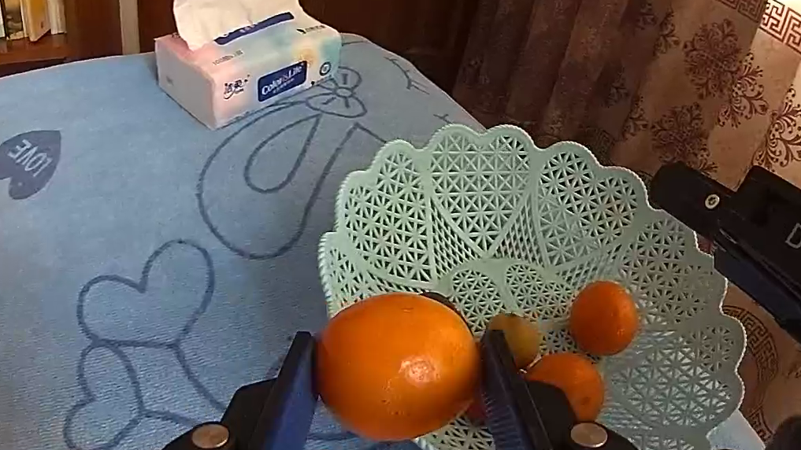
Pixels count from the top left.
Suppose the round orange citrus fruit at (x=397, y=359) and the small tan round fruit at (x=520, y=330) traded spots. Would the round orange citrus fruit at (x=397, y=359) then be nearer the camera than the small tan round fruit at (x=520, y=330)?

no

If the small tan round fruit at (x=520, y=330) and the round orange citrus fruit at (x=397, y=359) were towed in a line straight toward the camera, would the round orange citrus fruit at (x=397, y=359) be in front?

yes

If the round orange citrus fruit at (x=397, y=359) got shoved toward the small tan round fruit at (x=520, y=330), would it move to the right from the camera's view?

yes

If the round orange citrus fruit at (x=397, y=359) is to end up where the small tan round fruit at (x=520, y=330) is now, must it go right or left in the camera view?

right

